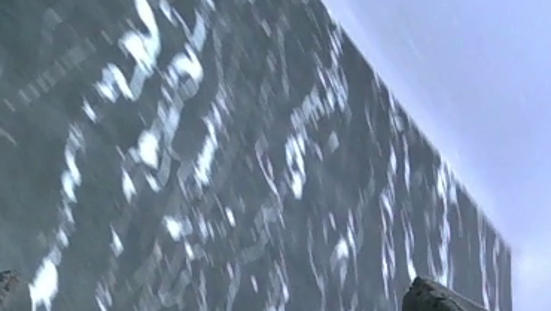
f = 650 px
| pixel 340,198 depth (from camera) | 0.556 m |
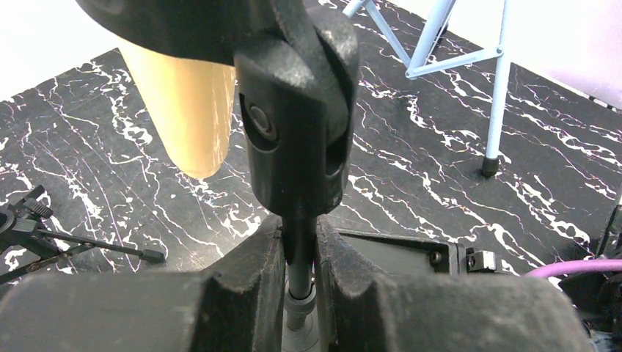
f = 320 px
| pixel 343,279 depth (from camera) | 0.071 m |
